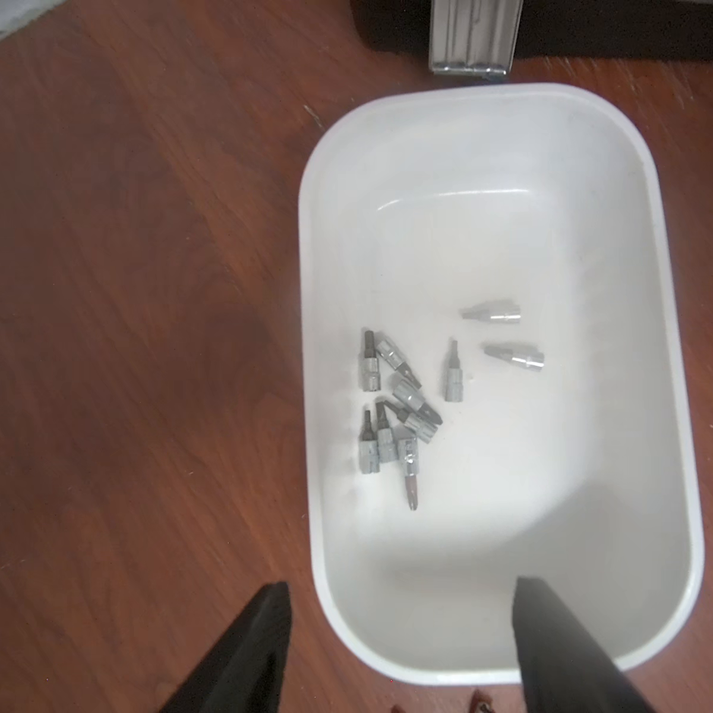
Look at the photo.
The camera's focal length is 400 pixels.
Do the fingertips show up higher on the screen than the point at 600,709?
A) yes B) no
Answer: A) yes
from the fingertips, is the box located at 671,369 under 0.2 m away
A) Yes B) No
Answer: A) Yes
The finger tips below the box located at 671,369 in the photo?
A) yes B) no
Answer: A) yes
